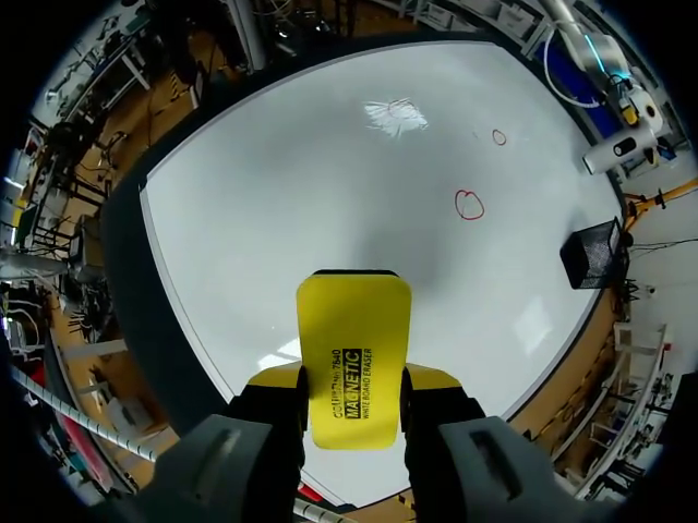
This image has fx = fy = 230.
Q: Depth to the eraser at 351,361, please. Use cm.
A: 8.8 cm
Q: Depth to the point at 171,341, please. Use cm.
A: 20.8 cm
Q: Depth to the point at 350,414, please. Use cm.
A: 9.5 cm
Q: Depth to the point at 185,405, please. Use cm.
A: 19.9 cm
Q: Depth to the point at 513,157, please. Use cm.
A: 24.9 cm
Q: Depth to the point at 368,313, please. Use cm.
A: 9.1 cm
